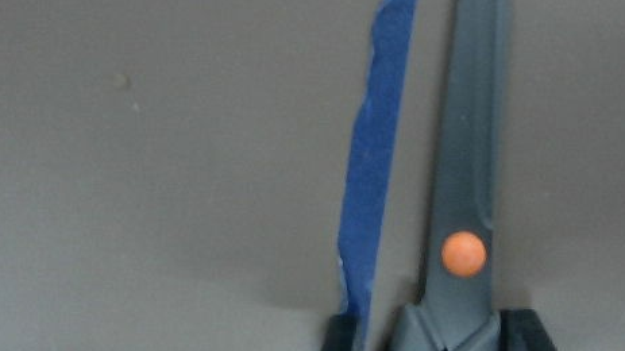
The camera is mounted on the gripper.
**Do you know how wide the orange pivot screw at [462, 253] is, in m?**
0.010 m

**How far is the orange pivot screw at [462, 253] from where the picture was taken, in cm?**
14.4 cm

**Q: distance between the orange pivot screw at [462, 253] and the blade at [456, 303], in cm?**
1.2 cm

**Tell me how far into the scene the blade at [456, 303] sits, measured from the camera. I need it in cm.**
14.5 cm

